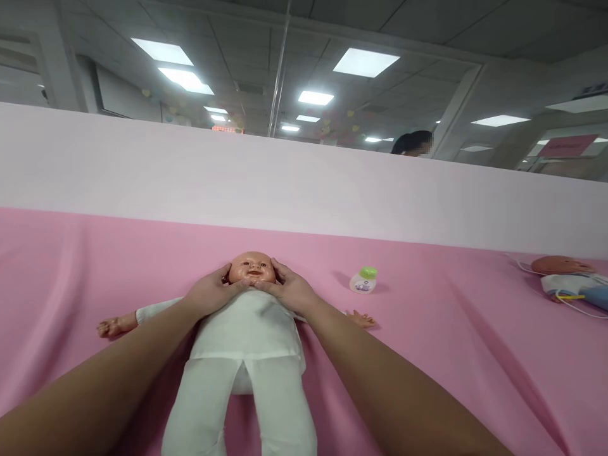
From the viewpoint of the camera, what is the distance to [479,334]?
0.503 meters

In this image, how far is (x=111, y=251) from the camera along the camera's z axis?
0.521 metres

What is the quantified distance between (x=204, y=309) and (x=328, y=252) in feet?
1.598

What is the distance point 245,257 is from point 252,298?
12.6 cm

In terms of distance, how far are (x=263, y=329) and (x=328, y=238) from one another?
1.813ft

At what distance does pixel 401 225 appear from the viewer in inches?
39.88

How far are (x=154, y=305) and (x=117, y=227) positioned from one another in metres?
0.615

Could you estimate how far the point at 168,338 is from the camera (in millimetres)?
258

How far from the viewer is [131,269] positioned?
463 mm

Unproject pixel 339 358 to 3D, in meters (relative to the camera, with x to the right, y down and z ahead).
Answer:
(0.049, 0.256, 0.311)

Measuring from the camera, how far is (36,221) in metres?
0.645

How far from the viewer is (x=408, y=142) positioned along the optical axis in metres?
1.706

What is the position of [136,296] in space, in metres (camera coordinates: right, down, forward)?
(-0.361, 0.197, 0.386)

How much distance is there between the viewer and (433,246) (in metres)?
1.042

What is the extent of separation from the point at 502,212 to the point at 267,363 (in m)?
1.430

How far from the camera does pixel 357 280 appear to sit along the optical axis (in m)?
0.550

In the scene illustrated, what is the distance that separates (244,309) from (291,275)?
124 mm

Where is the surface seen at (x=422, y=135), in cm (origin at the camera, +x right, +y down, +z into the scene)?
(86.6, -92.8, 167.2)
